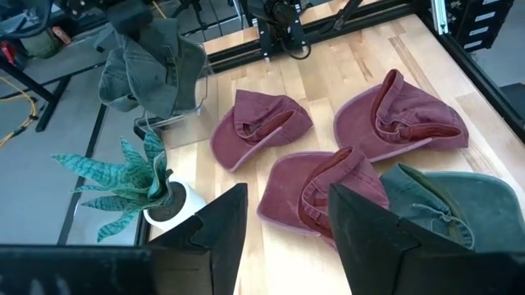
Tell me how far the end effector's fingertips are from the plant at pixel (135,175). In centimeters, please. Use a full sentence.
From the fingertips, the distance to the plant at pixel (135,175) comes to 38.5cm.
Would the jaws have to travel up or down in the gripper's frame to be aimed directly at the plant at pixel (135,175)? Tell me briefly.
Move the gripper down.
